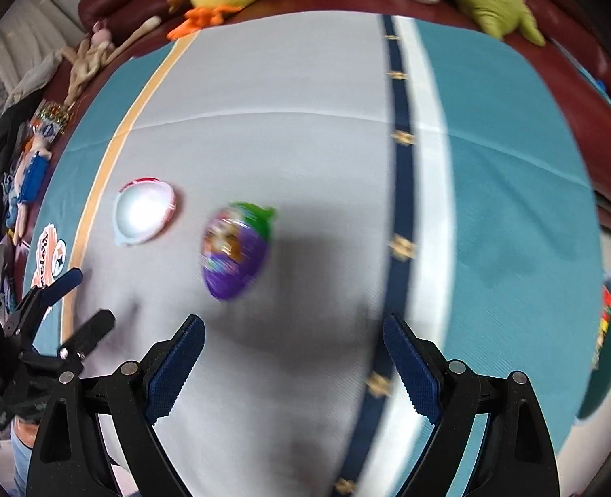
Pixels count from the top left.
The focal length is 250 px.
pixel <308, 198> camera distance: 17 cm
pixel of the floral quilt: not in view
the purple wrapper z distance from camera: 15 cm
